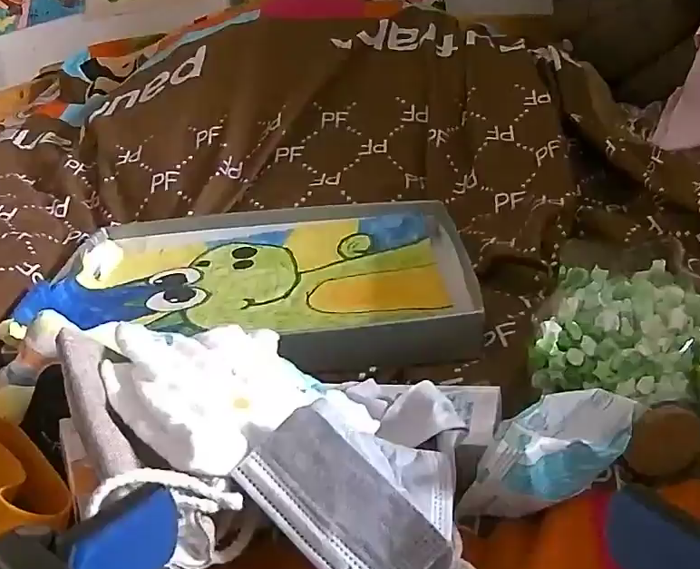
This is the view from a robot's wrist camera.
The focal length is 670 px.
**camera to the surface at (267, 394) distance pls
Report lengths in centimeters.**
33

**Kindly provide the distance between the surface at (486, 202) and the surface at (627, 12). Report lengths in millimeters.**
402

